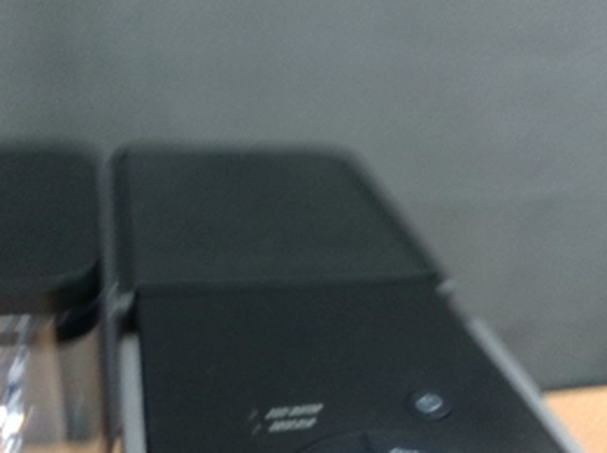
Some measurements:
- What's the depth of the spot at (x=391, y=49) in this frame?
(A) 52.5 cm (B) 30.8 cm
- (A) 52.5 cm
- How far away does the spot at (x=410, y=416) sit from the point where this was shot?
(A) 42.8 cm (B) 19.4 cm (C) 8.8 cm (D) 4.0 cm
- (B) 19.4 cm
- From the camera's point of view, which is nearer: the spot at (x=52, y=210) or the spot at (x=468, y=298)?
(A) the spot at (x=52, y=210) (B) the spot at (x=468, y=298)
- (A) the spot at (x=52, y=210)
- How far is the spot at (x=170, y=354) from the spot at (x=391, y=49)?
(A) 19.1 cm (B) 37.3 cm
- (B) 37.3 cm
